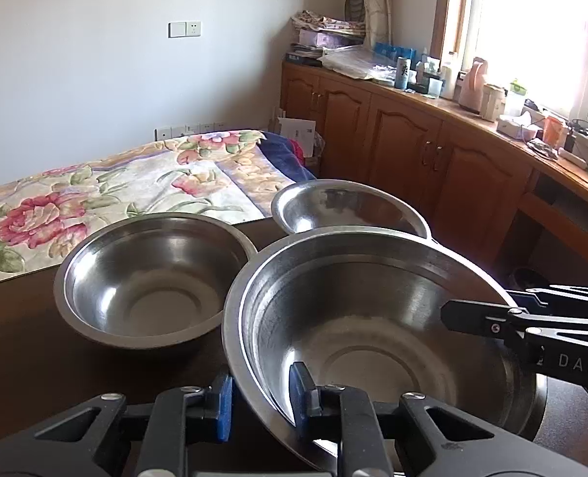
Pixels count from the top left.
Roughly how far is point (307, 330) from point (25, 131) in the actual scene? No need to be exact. About 172 centimeters
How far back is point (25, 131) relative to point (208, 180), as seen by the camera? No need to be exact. About 36 centimeters
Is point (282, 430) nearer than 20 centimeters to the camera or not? Yes
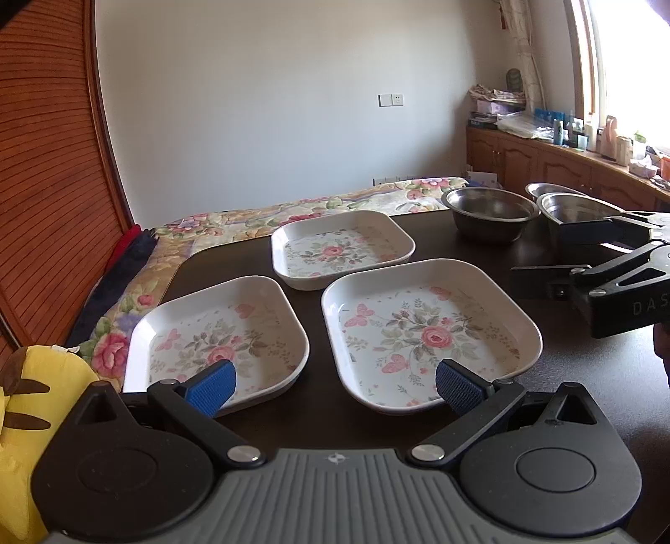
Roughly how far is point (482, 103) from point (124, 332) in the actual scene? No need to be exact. About 210 centimeters
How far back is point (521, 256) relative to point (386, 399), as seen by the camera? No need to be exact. About 12 centimeters
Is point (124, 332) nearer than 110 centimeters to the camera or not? Yes
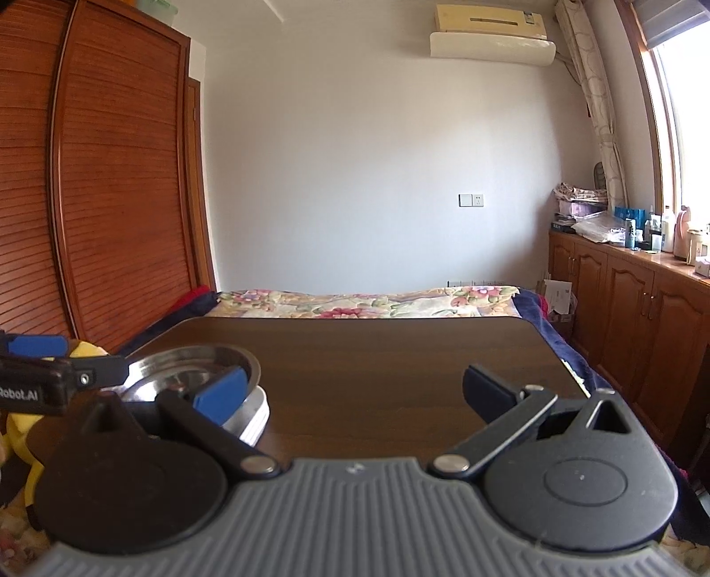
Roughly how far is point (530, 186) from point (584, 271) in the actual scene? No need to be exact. About 67 centimeters
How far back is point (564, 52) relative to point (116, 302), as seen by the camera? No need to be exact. About 57 centimeters
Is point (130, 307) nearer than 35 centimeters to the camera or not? No
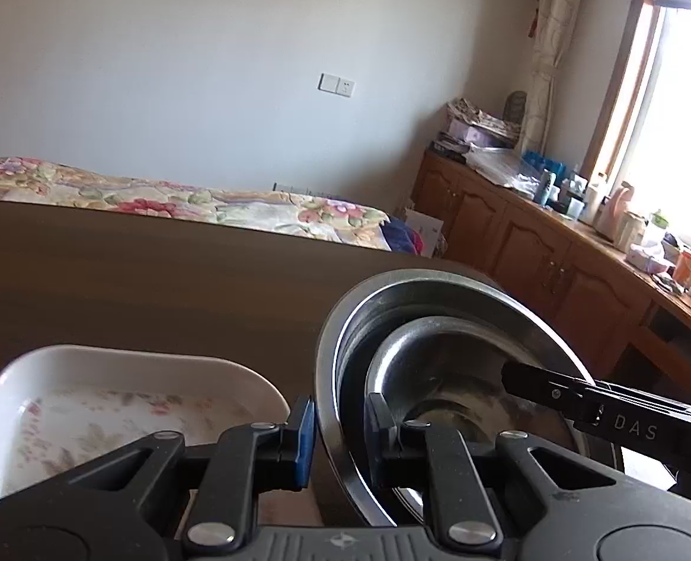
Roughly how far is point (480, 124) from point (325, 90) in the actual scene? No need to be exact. About 70 centimeters
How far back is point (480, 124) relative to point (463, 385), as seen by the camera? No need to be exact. About 162 centimeters
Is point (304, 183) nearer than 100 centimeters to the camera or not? No
